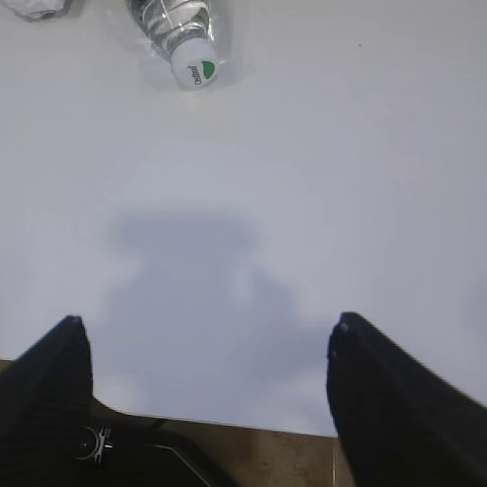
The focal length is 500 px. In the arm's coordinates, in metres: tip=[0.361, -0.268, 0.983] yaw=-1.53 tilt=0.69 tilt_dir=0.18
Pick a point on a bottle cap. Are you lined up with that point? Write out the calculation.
Bottle cap: at (194, 66)
Going straight down, the gripper lands at: (236, 343)
Offset right in the image ≈ -0.023 m
Offset up in the image ≈ 0.189 m
Image right, in the arm's axes = (cos(yaw), sin(yaw)) = (cos(-1.53), sin(-1.53)) = (0.041, -0.999)
Image up, in the arm's axes = (-sin(yaw), cos(yaw)) = (0.999, 0.041)
Move = offset right · image right + offset up · image up = -0.023 · (0.041, -0.999) + 0.189 · (0.999, 0.041) = (0.188, 0.031) m
Target = tip + move = (0.361, -0.268) + (0.188, 0.031) = (0.549, -0.237) m
Length of the move = √(0.188² + 0.031²) = 0.191 m
Lined up (within 0.02 m)? 0.191 ≥ 0.02, so no
